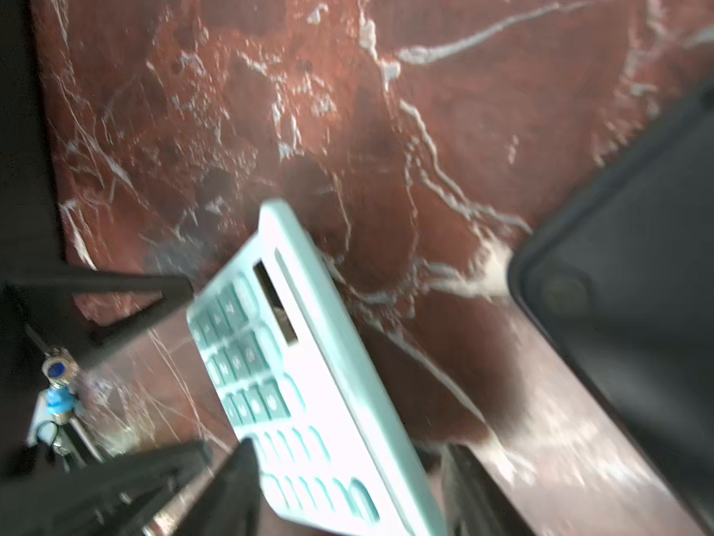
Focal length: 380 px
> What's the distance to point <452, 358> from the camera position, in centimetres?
about 13.8 centimetres
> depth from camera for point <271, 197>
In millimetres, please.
about 171 millimetres
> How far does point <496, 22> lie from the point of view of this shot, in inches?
about 4.0 inches
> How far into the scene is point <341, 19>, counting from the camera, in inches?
about 5.1 inches
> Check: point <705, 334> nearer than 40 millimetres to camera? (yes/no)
no
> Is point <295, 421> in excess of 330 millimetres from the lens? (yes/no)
no
